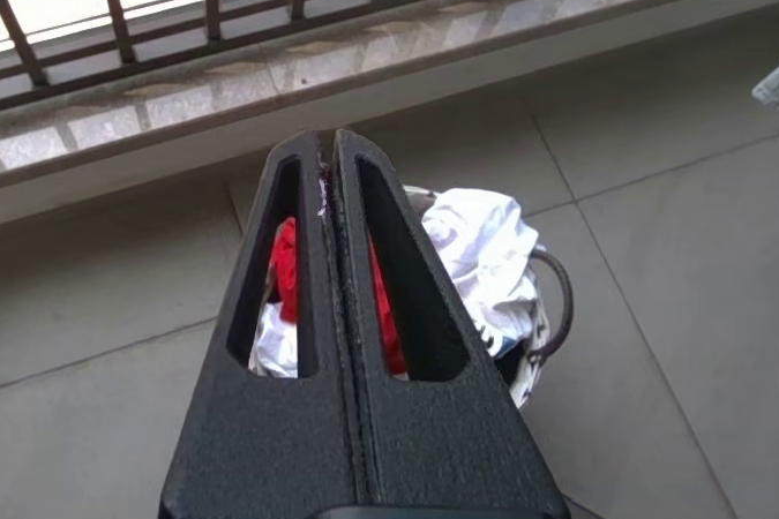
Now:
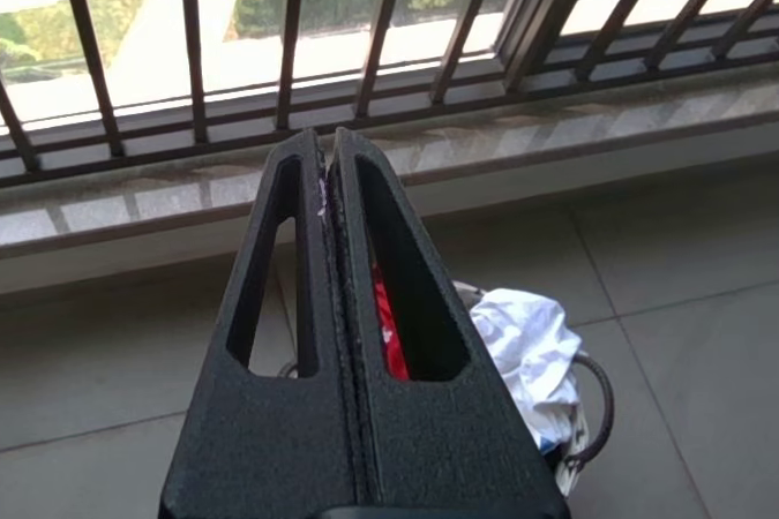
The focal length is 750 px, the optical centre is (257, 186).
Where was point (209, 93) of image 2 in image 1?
[129, 9]
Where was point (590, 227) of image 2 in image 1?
[543, 112]
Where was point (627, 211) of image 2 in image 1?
[580, 92]
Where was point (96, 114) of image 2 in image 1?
[8, 44]
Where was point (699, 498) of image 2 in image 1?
[659, 371]
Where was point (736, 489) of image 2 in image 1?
[694, 358]
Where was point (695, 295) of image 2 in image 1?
[650, 172]
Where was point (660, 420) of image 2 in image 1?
[620, 299]
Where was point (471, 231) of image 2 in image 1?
[423, 127]
